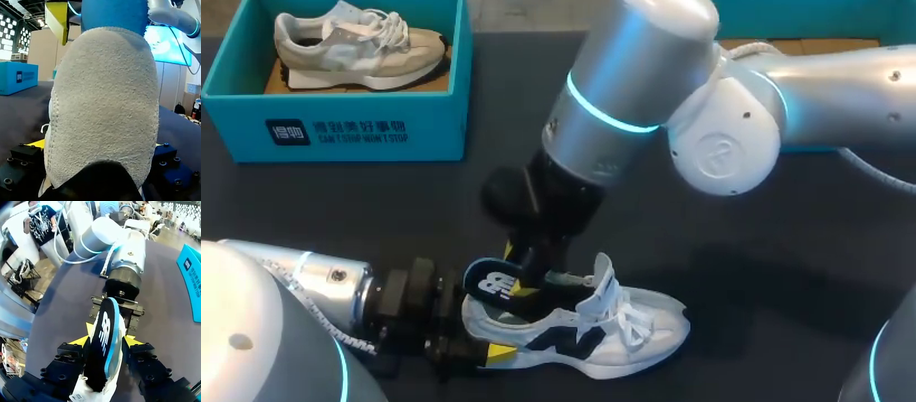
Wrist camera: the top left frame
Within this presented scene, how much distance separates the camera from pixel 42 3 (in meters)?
3.39

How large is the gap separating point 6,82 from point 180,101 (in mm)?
3130

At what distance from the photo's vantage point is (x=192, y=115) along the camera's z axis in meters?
1.79

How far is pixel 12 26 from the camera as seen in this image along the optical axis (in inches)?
147.44

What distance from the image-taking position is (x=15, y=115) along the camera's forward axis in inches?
8.60

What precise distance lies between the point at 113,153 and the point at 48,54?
267.3 cm

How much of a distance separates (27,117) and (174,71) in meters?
2.81

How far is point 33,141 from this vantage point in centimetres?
14.9

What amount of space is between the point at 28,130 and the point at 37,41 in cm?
276.0

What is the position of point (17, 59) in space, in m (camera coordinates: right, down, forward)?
(-2.891, -1.405, 3.064)

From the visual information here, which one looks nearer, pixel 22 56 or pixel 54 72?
pixel 54 72

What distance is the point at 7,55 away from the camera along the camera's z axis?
399.3cm

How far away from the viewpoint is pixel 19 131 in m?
0.16

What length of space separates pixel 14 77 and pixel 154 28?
2073 millimetres

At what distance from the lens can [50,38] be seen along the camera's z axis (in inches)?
83.98

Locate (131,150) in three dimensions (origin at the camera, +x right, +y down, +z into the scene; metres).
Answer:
(0.015, 0.024, 0.050)

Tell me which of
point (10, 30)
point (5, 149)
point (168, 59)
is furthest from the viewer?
point (10, 30)

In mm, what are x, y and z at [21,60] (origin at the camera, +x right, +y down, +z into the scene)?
(-2671, -1318, 3085)

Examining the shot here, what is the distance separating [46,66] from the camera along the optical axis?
2.30 m

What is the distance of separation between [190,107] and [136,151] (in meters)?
2.91

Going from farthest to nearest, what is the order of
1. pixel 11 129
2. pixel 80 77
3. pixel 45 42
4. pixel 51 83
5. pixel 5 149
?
pixel 45 42 → pixel 51 83 → pixel 11 129 → pixel 5 149 → pixel 80 77

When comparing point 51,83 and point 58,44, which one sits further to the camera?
point 58,44

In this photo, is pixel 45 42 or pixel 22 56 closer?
pixel 45 42
